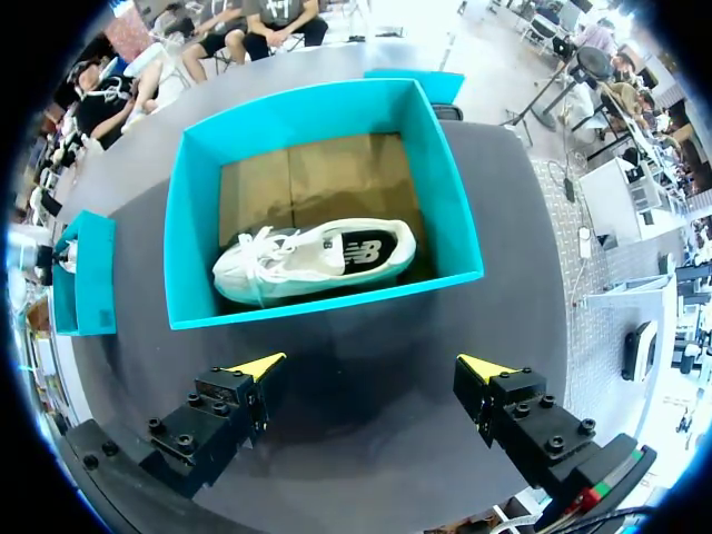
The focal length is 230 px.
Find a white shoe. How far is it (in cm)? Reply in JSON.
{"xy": [316, 260], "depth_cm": 26.2}
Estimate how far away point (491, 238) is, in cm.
38.7
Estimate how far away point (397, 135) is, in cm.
38.5
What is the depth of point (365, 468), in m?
0.327
